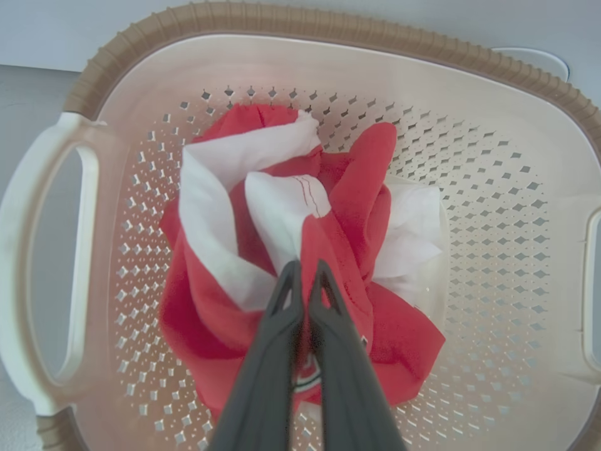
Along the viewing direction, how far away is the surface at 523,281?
roughly 186 mm
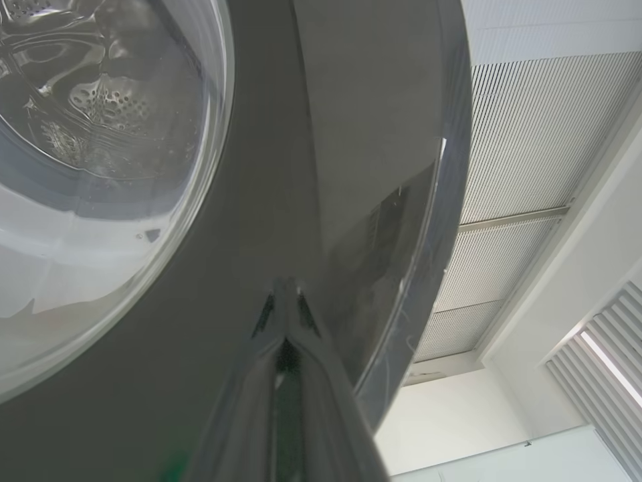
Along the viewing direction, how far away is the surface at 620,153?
roughly 1653 mm
